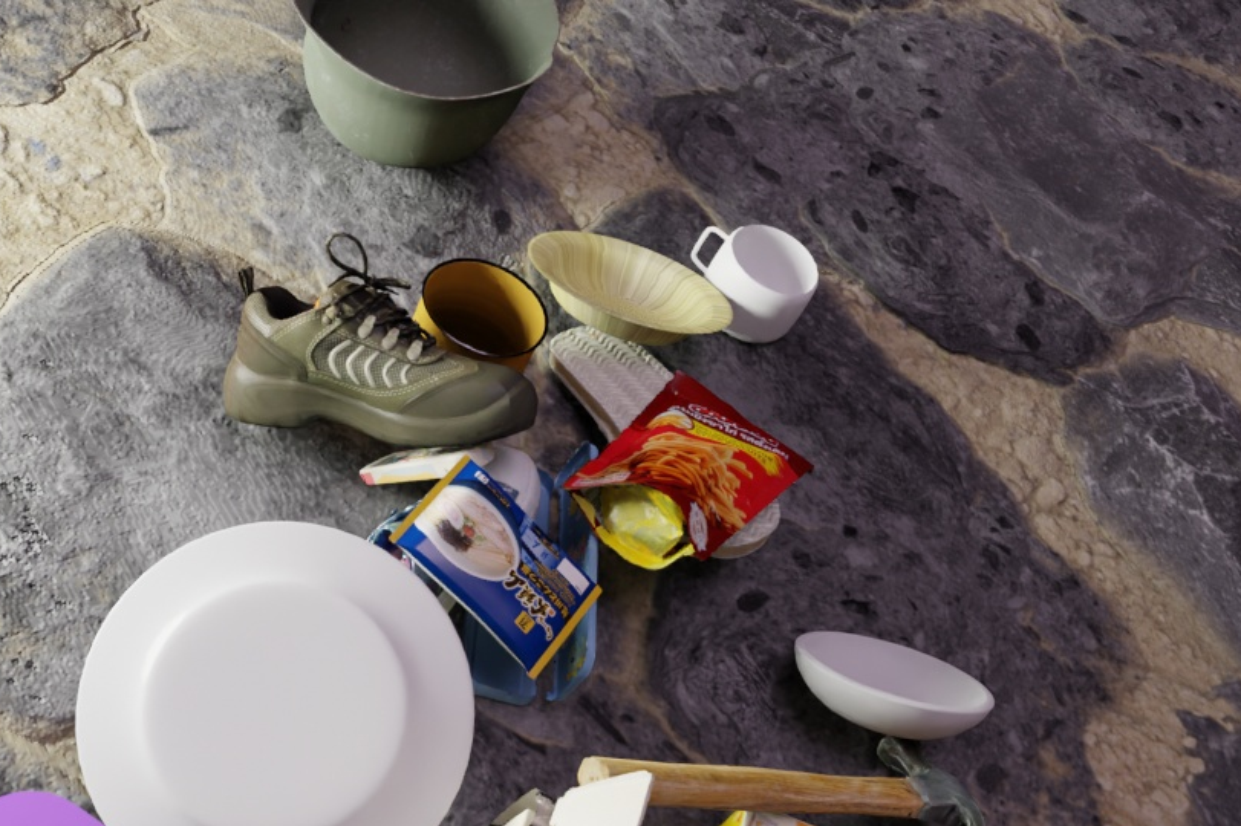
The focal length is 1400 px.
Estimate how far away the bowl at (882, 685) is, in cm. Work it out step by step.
Edge pixels: (794, 643), (989, 714)
Real size across the line of sight ≈ 15.5 cm
Apparent size = √((989 − 794)² + (714 − 643)²) = 208 px
Distance = focal length × real size ÷ apparent size = 1400 × 15.5 ÷ 208 = 104.3 cm
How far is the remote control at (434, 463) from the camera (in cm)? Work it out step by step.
Edge pixels: (359, 471), (493, 458)
Real size across the line of sight ≈ 9.7 cm
Apparent size = √((493 − 359)² + (471 − 458)²) = 135 px
Distance = focal length × real size ÷ apparent size = 1400 × 9.7 ÷ 135 = 100.6 cm
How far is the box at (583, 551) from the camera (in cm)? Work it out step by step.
Edge pixels: (575, 451), (568, 696)
Real size across the line of sight ≈ 17.8 cm
Apparent size = √((575 − 568)² + (696 − 451)²) = 245 px
Distance = focal length × real size ÷ apparent size = 1400 × 17.8 ÷ 245 = 101.7 cm
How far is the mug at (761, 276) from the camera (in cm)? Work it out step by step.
Edge pixels: (693, 264), (817, 264)
Real size across the line of sight ≈ 11.3 cm
Apparent size = 817 − 693 = 124 px
Distance = focal length × real size ÷ apparent size = 1400 × 11.3 ÷ 124 = 127.6 cm
